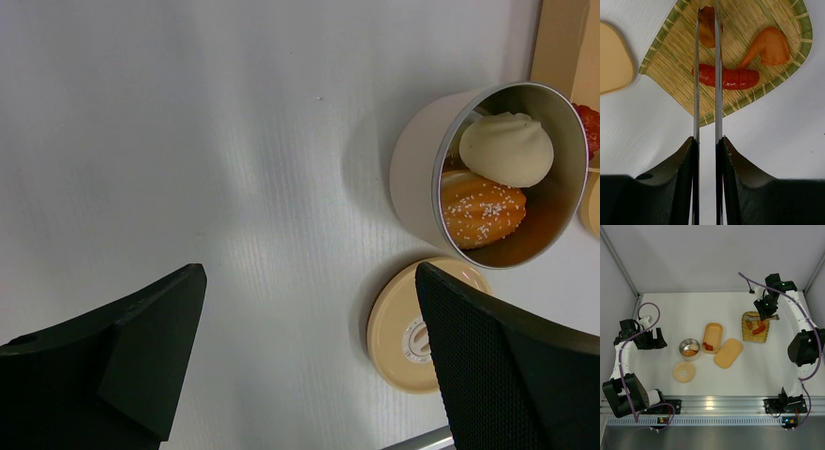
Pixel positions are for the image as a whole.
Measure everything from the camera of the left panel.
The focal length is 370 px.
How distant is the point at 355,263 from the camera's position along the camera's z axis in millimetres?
274

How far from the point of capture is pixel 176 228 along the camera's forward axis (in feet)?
0.764

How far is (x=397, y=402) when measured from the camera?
0.316 meters

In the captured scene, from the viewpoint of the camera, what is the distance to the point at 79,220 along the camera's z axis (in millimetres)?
216

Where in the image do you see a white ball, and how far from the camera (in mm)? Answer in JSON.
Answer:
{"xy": [506, 148], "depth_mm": 229}

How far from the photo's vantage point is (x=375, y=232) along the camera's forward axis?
0.898 feet

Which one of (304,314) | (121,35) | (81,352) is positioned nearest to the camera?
(81,352)

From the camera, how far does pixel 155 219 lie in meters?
0.228

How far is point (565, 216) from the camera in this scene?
0.799ft

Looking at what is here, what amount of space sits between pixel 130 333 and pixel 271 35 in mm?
198

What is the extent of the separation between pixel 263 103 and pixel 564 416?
0.701ft

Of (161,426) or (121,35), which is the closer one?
(161,426)

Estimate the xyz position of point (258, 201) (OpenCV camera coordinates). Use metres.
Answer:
(-0.030, -0.016, 0.244)

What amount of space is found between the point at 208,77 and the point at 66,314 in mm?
170

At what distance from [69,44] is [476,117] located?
0.252 metres

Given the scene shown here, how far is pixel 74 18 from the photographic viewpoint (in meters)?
0.195

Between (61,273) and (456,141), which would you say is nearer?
(61,273)

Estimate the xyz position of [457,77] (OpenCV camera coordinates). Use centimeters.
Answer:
(11.2, -10.8, 26.6)

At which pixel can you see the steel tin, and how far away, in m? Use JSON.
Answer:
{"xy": [412, 178], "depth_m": 0.233}
